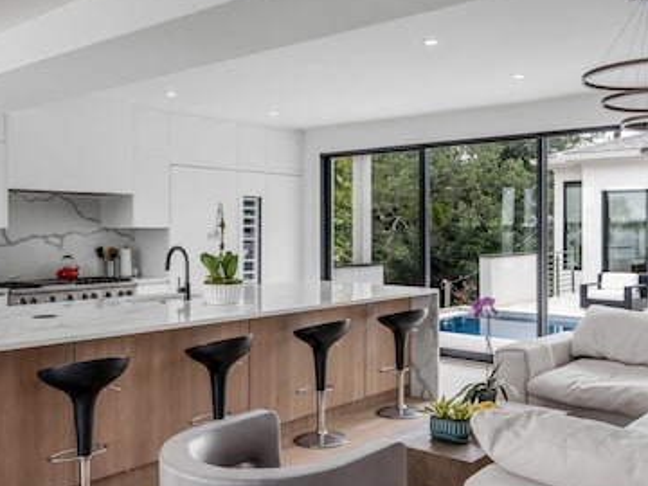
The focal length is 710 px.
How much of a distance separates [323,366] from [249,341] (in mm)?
684

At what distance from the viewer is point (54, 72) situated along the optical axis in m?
4.44

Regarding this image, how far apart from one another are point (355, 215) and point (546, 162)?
2577mm

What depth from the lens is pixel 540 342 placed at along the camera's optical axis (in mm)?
4788

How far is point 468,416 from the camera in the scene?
3252mm

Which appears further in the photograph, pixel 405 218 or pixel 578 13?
pixel 405 218

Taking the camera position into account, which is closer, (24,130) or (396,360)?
(396,360)

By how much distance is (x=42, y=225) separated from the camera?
6874 millimetres

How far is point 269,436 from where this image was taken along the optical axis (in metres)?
2.46

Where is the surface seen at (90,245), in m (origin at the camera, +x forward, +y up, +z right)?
(7.27, -0.02, -2.32)

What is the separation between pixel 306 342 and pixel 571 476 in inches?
105

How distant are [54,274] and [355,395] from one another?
3.39 m

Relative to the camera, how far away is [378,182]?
8.30m

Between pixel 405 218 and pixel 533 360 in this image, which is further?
pixel 405 218

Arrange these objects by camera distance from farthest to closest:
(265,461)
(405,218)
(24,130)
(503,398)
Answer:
(405,218), (24,130), (503,398), (265,461)

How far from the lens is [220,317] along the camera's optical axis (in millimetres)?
3952

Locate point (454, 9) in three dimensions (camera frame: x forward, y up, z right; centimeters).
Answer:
(391, 130, 73)

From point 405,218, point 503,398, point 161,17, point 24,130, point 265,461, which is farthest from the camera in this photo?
point 405,218

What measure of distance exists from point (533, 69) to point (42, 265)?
4.77 metres

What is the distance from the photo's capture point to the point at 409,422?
16.3 ft

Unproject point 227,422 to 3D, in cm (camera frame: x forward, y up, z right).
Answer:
(235, -58, -31)

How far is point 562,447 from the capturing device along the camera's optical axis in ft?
6.38

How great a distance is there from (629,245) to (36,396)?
205 inches
